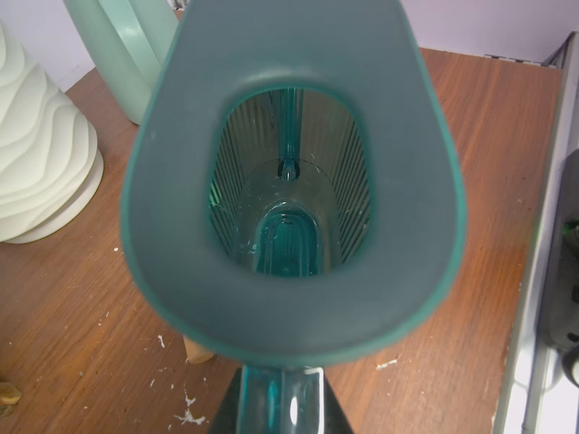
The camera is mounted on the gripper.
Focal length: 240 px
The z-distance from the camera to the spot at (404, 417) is 0.18 metres.
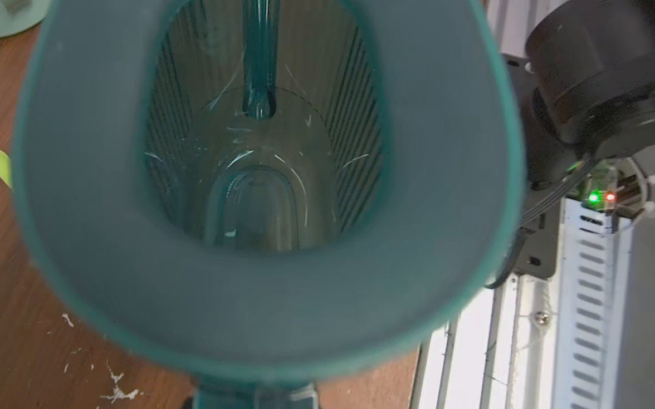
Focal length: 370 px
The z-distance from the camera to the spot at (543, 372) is 0.33 metres.
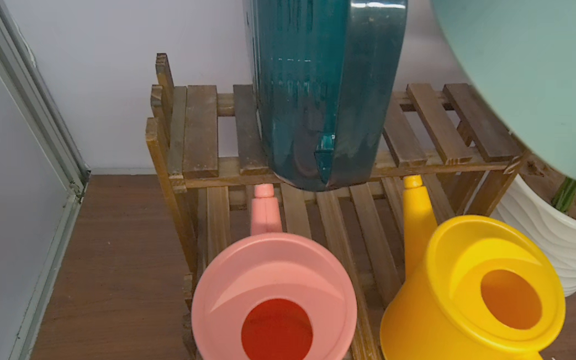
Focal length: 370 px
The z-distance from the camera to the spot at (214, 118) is 0.31 metres.
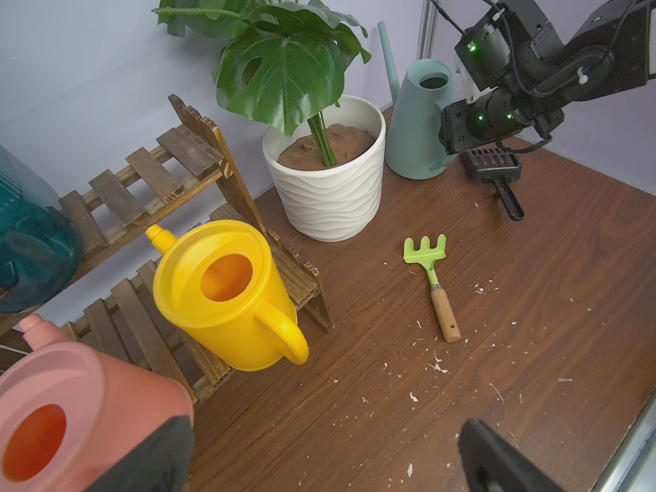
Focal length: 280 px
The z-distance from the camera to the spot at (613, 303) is 0.45 metres.
